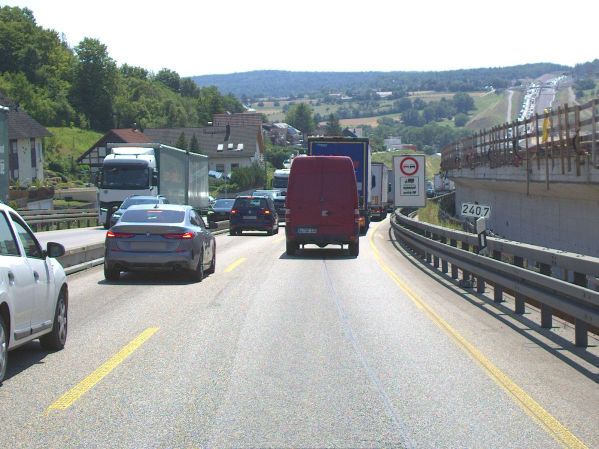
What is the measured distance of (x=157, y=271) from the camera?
76.6ft

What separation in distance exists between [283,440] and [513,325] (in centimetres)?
800

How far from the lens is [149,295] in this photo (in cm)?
1980

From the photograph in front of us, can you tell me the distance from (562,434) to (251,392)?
2781 mm

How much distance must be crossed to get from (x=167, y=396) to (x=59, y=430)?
1558 millimetres

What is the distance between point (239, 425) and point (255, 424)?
0.14 meters

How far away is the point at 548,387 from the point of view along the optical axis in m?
10.6

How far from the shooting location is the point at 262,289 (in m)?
21.9

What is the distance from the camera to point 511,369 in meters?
11.8

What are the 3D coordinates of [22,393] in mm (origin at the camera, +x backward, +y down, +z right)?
(-10121, 1319, -2179)

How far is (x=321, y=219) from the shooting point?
3290 centimetres

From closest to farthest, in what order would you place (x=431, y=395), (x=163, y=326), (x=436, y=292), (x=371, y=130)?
(x=431, y=395), (x=163, y=326), (x=436, y=292), (x=371, y=130)

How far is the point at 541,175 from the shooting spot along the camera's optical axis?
147 feet

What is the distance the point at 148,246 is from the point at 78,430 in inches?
556

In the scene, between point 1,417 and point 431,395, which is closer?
point 1,417

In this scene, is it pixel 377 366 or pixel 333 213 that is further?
pixel 333 213

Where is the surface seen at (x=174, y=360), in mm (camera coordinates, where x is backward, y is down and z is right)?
(-12207, 1286, -1186)

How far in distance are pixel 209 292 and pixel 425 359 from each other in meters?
8.95

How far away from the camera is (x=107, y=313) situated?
670 inches

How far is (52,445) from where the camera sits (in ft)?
26.3

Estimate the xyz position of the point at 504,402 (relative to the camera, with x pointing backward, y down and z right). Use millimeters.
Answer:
(-9873, 1359, 1582)

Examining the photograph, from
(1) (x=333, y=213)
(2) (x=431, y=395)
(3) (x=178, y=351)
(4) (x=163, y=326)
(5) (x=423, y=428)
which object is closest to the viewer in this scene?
(5) (x=423, y=428)

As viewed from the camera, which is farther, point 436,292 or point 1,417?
point 436,292
